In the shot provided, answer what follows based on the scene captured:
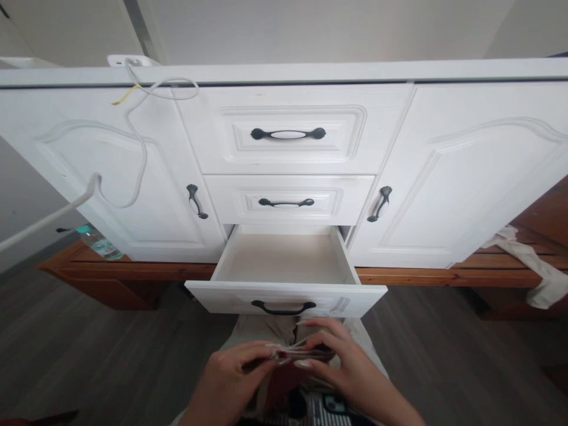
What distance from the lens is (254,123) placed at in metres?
0.33

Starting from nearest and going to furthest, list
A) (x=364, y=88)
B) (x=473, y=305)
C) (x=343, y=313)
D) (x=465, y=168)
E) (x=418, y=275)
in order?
1. (x=364, y=88)
2. (x=465, y=168)
3. (x=343, y=313)
4. (x=418, y=275)
5. (x=473, y=305)

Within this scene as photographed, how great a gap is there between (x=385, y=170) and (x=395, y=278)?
59.5cm

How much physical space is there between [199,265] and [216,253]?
0.13 m

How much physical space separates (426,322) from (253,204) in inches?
49.85

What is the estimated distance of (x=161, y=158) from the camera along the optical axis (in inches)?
15.52

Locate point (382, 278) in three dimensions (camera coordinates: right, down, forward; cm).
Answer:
(37.4, 33.0, 71.8)

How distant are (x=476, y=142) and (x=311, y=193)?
0.34 m

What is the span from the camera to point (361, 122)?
329mm

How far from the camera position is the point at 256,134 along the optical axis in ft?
1.11

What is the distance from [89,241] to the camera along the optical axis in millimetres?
680

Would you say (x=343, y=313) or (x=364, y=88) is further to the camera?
(x=343, y=313)

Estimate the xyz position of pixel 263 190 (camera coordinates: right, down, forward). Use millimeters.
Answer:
(-50, -74, 447)

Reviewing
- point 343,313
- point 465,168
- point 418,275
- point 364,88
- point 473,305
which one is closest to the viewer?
point 364,88

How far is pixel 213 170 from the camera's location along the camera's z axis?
16.10 inches

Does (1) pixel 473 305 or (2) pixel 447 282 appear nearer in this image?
(2) pixel 447 282

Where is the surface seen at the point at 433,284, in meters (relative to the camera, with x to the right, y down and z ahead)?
(0.605, 0.384, 0.768)

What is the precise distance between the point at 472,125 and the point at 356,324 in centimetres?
65.5

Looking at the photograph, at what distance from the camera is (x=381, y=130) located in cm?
33.8

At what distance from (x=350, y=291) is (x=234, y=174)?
41.0 cm

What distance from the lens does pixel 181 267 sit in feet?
2.38

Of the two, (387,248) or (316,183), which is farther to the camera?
(387,248)

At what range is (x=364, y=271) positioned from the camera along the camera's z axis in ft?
2.33
